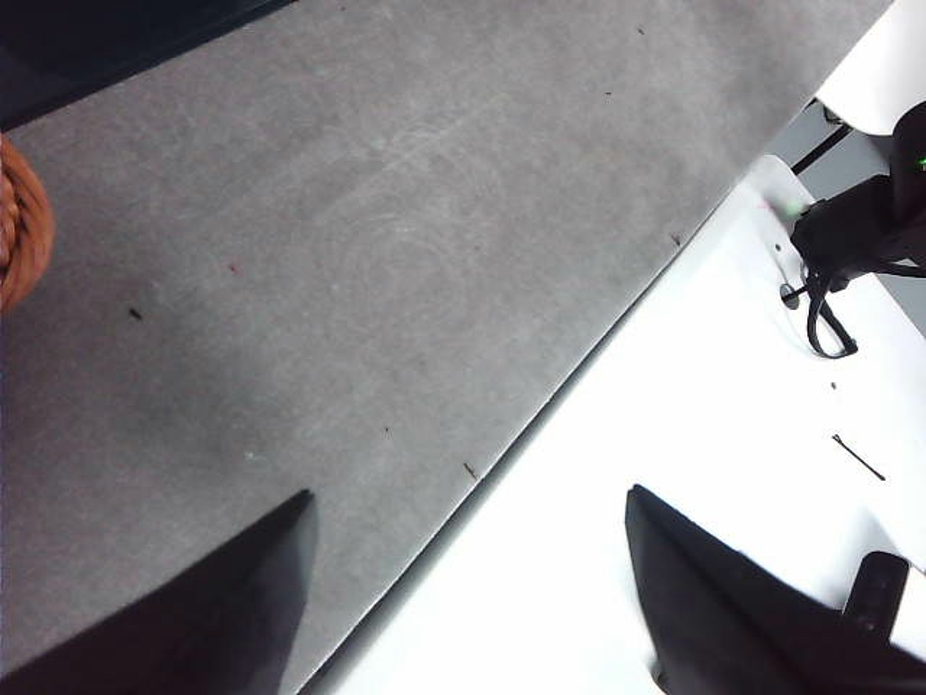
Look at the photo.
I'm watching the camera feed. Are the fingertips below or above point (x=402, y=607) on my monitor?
above
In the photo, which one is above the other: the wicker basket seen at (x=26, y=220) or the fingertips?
the wicker basket seen at (x=26, y=220)
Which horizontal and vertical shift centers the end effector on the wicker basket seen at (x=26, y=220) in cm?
left: 13 centimeters, up: 4 centimeters
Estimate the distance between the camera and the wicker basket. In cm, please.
about 20 centimeters
